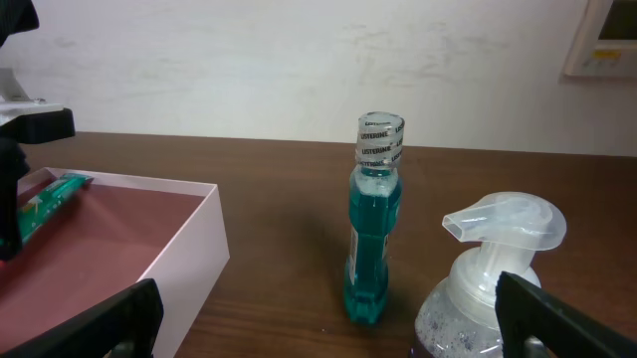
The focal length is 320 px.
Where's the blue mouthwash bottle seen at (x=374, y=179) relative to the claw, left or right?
right
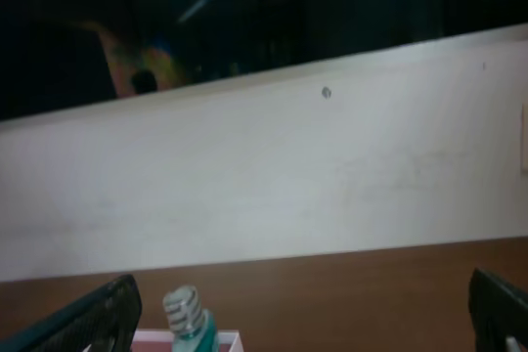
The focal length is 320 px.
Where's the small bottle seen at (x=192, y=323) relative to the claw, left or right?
left
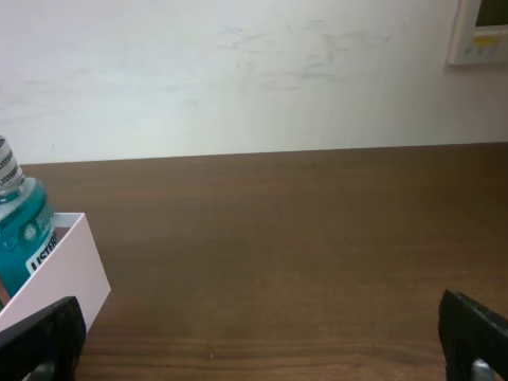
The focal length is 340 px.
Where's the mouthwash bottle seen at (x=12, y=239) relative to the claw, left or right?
left
